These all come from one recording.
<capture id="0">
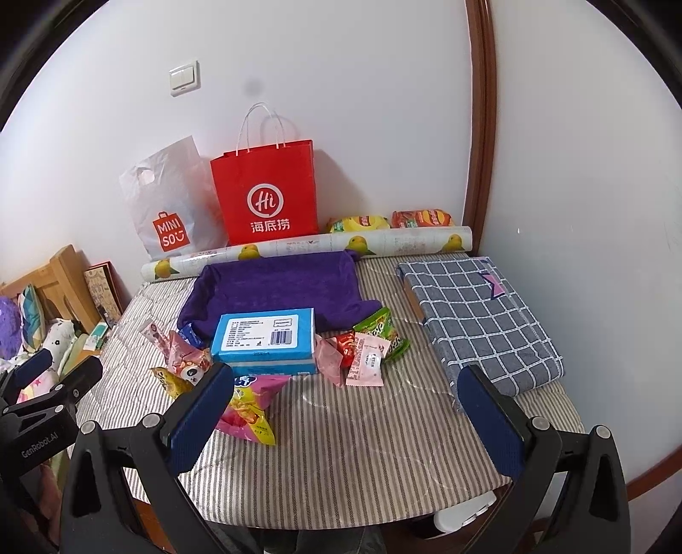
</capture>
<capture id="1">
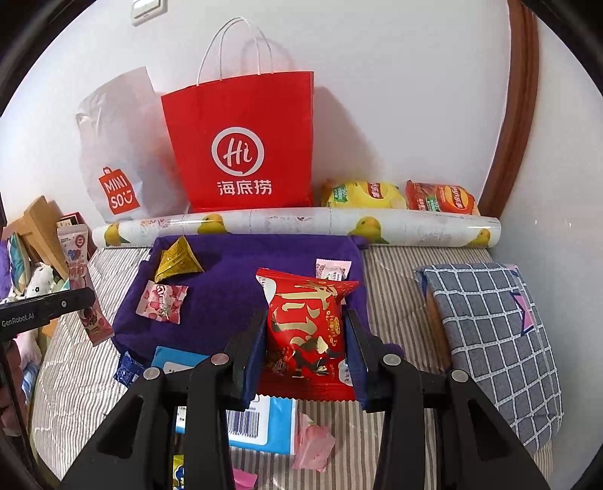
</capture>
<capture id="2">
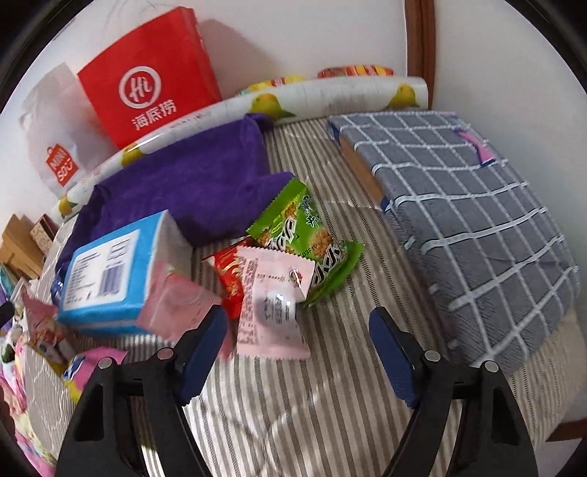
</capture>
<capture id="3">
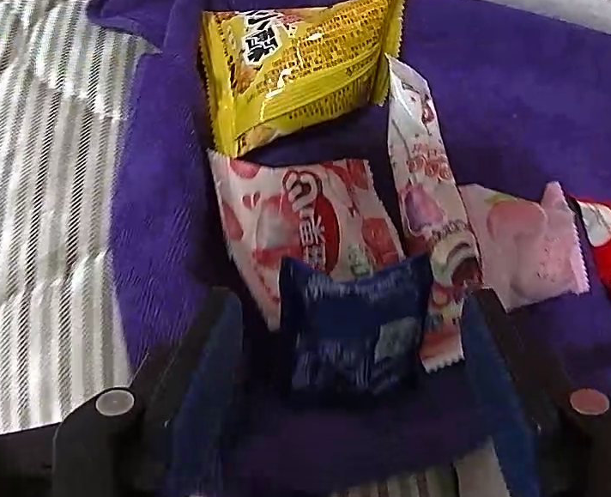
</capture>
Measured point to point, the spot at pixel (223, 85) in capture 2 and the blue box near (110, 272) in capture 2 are 444 millimetres apart.
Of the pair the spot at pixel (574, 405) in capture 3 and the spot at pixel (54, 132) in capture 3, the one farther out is the spot at pixel (54, 132) in capture 3.
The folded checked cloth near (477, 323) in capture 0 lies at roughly 411 millimetres from the camera.
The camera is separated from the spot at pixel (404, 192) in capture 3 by 200 millimetres.
